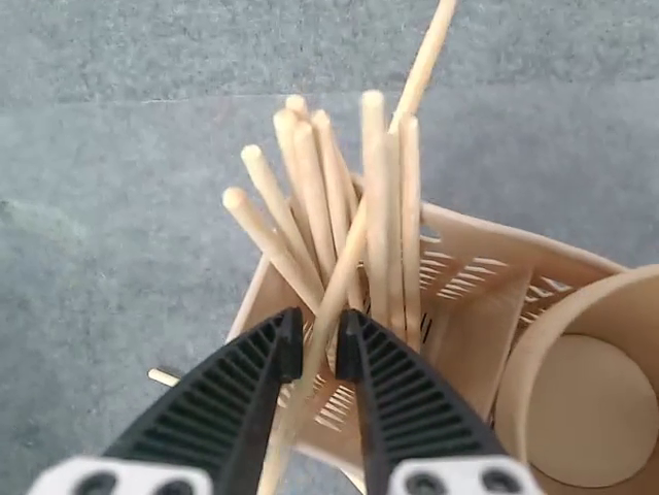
Along the camera's viewing axis, point (612, 234) is 28.8 centimeters out.
Point (14, 41) and point (224, 74) sit about 18.0 centimeters from each other.
Comparing point (142, 326) and the paper cup at pixel (577, 383), the more distant object is point (142, 326).
The camera is separated from point (409, 479) by 7.3 centimeters.
From the viewpoint of this photo, point (14, 41) is 36.6 centimeters away.
From the viewpoint of this photo, point (254, 39) is 34.7 centimeters away.
By my estimate, point (224, 74) is 34.1 centimeters from the camera.
